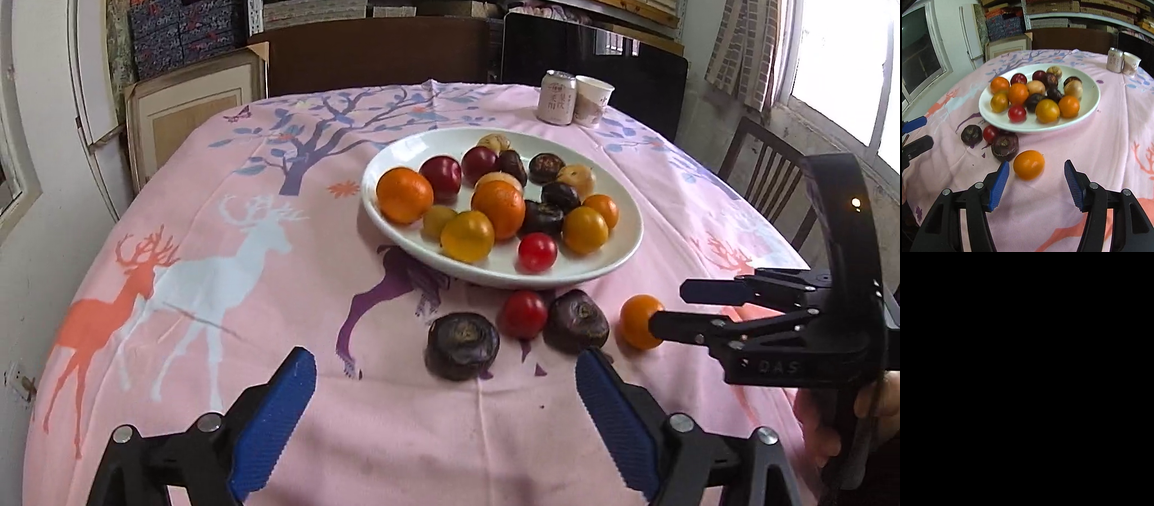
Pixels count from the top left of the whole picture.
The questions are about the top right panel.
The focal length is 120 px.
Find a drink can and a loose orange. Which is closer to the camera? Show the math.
Drink can: pixel (1115, 59), depth ≈ 30.4 cm
Loose orange: pixel (1029, 164), depth ≈ 13.7 cm
Compare the depths: 13.7 < 30.4
Closer to the camera: loose orange
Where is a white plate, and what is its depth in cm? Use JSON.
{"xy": [1091, 108], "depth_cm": 17.3}
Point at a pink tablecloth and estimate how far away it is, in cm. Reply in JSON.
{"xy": [1124, 135], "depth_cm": 16.8}
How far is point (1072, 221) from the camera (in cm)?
10.5
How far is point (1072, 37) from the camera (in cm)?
84.3
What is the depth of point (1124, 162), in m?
0.140
